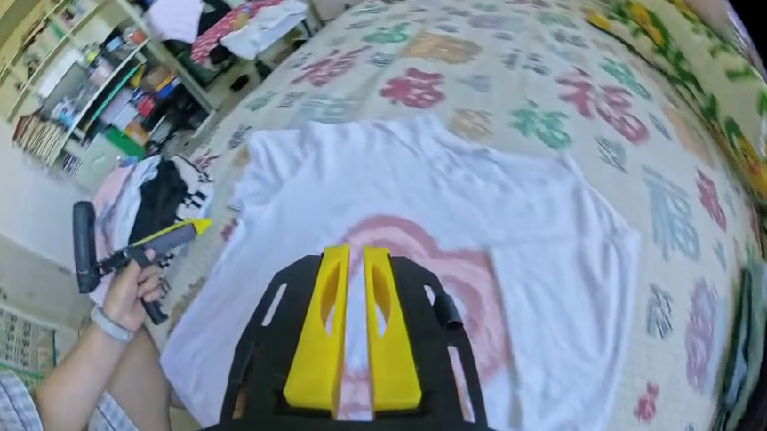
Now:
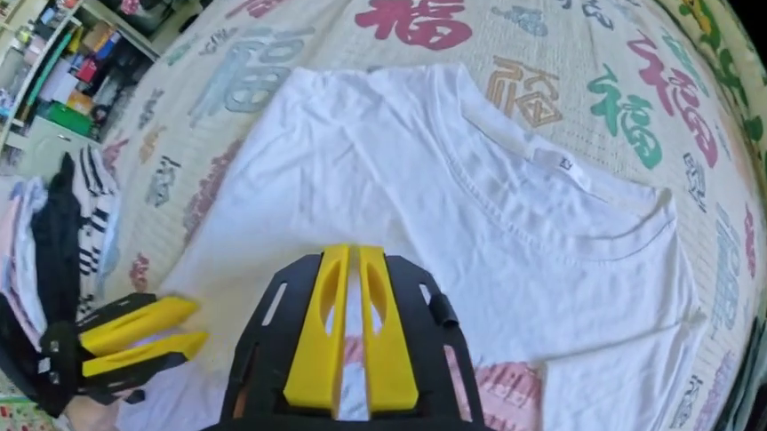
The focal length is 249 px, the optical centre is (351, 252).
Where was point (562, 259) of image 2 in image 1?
[491, 196]
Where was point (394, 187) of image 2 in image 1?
[399, 172]
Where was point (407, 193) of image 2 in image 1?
[405, 174]
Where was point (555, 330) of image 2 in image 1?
[492, 230]
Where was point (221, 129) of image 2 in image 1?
[301, 149]
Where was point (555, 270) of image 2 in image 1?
[487, 201]
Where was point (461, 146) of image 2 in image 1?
[433, 152]
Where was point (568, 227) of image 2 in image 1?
[493, 182]
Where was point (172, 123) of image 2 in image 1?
[261, 146]
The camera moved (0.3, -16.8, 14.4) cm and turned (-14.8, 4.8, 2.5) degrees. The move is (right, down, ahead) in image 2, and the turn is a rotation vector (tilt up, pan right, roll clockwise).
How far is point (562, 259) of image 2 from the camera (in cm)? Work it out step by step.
Match in image 1: (491, 196)
Lens distortion: too large to triangulate
Estimated depth ≈ 14.9 cm
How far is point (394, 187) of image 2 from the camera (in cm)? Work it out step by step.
Match in image 1: (399, 172)
Lens distortion: small
Corrected for the turn = (399, 172) rotated by (14.8, -4.8, -2.5) degrees = (377, 92)
Disparity in y = 92 - 187 = -95 px
Pixels from centre = 92 - 252 = -160 px
Depth = (focal length × move down - pixels from centre × move ahead) / disparity = (249 × (-16.8) - (-160) × 14.4) / (-95) = (-4183.2 - (-2304)) / (-95) = -1879.2 / (-95) = 19.8 cm
